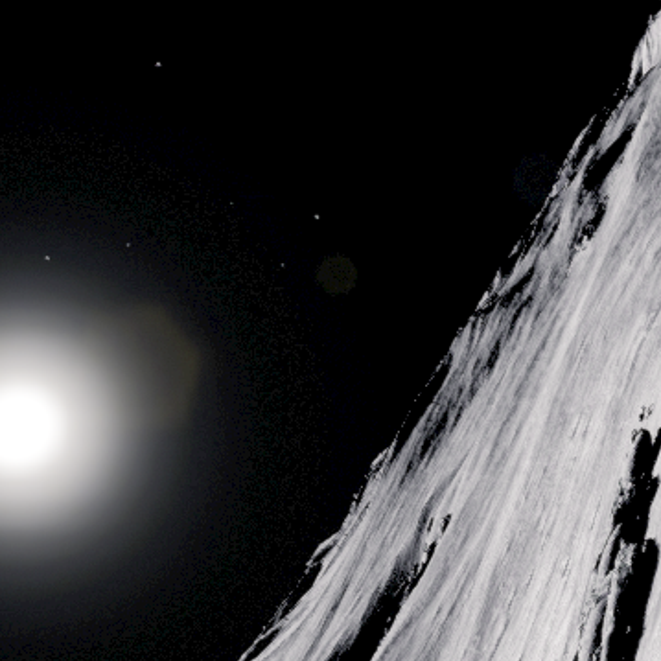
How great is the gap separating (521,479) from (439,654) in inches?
597

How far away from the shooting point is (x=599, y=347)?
37.5m

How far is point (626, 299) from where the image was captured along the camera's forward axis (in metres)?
36.1

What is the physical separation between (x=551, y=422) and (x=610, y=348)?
12019mm

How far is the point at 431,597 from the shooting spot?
69234mm

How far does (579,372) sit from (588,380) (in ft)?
15.2

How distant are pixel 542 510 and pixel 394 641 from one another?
1769 inches

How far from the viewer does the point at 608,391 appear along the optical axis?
93.1ft

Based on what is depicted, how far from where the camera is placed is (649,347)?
23595 mm

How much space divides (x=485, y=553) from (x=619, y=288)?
82.3 feet

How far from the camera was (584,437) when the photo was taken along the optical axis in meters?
30.4

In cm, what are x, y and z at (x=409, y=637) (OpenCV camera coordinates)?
(906, 3082, 6614)

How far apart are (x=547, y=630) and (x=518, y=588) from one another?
9.19 m

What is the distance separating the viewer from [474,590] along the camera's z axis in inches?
1893

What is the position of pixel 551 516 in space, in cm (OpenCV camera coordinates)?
(1190, 955, 3152)

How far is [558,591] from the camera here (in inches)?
960

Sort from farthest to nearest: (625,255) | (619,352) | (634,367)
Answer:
1. (625,255)
2. (619,352)
3. (634,367)

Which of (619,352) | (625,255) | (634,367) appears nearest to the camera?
(634,367)

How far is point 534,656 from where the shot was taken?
24400 mm

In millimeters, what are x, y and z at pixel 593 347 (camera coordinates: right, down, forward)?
(18615, 1070, 39520)

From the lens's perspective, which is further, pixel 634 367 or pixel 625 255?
pixel 625 255

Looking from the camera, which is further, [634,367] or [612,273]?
[612,273]
